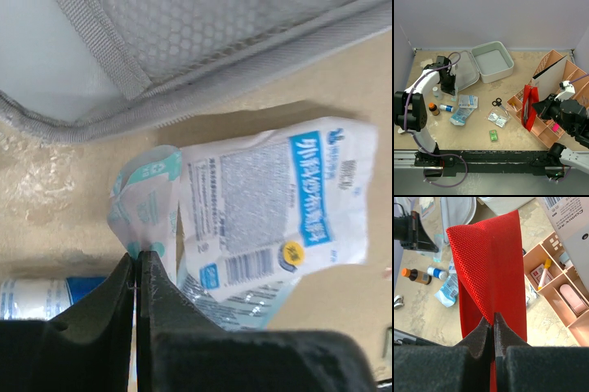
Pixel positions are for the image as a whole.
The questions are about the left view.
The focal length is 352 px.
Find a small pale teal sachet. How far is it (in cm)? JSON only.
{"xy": [146, 200], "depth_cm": 12.9}
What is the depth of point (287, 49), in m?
0.115
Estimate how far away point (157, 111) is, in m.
0.136
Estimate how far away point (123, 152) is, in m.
0.179
